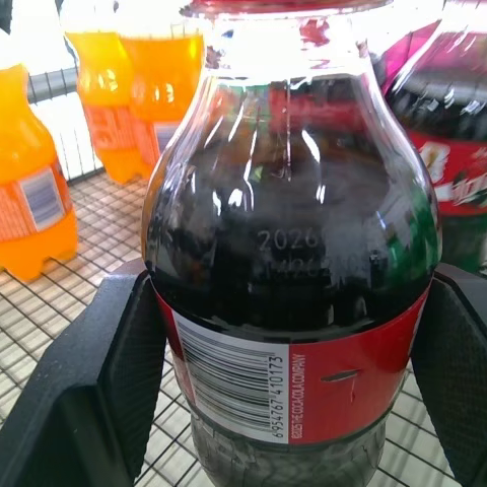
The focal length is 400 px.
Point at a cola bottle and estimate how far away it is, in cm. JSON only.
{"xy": [288, 304], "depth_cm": 6.2}
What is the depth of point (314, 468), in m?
0.084
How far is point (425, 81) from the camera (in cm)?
15.0
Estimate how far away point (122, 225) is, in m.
0.291
